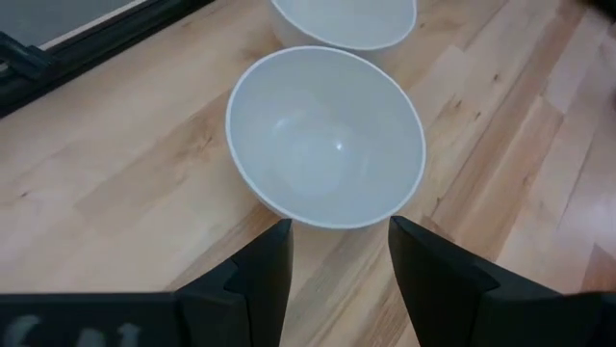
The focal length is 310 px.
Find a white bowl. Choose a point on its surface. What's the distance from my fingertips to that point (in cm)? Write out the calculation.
Where the fingertips would meet: pixel (339, 231), depth ~ 11.0 cm
White bowl: pixel (325, 140), depth ~ 29.2 cm
Forward = object depth - fingertip depth = 29.2 - 11.0 = 18.2 cm
Right of the fingertips ~ 0.4 cm
Down from the fingertips ~ -5.3 cm
Distance = sqrt(forward**2 + right**2 + down**2) = sqrt(18.2**2 + 0.4**2 + (-5.3)**2) = 19.0 cm
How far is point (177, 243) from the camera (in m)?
0.242
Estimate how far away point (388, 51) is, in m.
0.286
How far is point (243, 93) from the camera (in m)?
0.229
